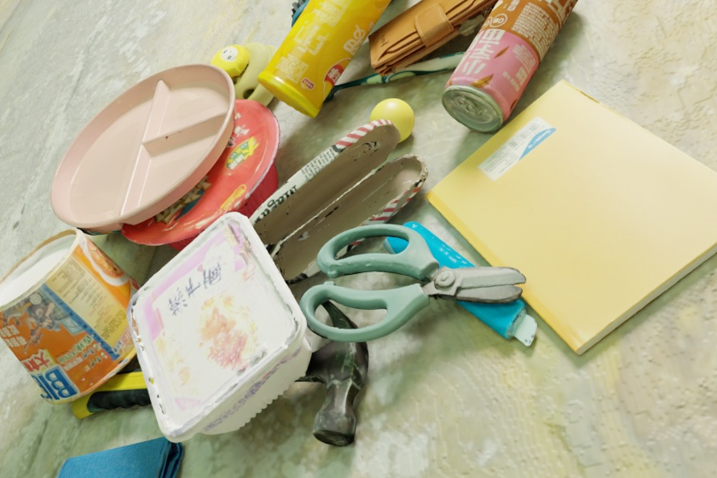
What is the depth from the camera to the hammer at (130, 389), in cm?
68.1
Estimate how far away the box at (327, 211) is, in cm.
67.3
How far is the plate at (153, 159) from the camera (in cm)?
81.6
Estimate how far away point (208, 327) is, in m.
0.594
